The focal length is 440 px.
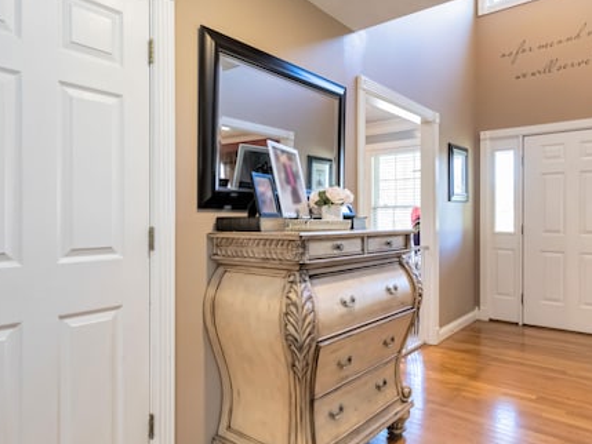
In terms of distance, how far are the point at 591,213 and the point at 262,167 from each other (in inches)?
146

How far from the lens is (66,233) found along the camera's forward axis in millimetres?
1516

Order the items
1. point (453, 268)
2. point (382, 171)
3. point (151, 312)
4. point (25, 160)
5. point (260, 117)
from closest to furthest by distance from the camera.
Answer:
1. point (25, 160)
2. point (151, 312)
3. point (260, 117)
4. point (453, 268)
5. point (382, 171)

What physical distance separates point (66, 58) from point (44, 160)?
353mm

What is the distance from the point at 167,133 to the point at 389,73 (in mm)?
2098

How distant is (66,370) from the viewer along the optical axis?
150cm

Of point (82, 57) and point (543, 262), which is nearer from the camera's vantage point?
point (82, 57)

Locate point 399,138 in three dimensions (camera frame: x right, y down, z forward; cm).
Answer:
(141, -112, 586)

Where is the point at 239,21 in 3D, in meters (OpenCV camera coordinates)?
(-0.26, -0.93, 2.09)

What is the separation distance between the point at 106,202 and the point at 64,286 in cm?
32

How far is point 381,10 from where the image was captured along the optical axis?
258 centimetres

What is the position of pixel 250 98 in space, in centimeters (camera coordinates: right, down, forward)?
(-21, -59, 215)

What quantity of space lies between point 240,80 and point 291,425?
153 cm

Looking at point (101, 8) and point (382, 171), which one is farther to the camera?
point (382, 171)

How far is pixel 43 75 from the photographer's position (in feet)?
4.81

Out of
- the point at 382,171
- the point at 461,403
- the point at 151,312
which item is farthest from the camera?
the point at 382,171

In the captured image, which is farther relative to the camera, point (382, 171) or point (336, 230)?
point (382, 171)

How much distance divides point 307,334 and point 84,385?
79cm

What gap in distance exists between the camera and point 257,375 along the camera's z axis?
5.79 ft

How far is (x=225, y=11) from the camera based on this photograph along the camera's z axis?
2.03 m

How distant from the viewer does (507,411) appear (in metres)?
2.48

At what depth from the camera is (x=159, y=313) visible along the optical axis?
1.74 meters

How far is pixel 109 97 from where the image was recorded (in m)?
1.63
